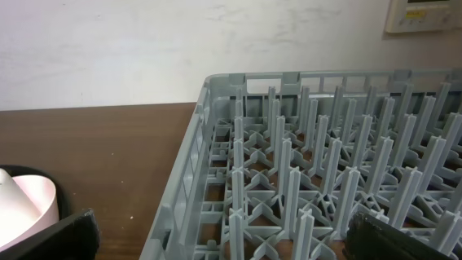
<question>How far should the end effector advance along its axis to be level with the pink bowl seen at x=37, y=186? (in centimetres) Leave out the unit.</question>
<answer>18.4</answer>
<question>Sideways, where's the small white cup compared to the fingertips? (in centimetres) Leave out the unit. Count left as positive.</question>
<answer>+21.7</answer>
<question>Is the gripper going to be short of the small white cup even after moving 9 cm in the direction it points?</question>
<answer>yes</answer>
<question>Give the horizontal offset in the image from the fingertips to the pink bowl. (in centimetres) Leave out the unit. Count left as positive.</question>
<answer>+22.3</answer>
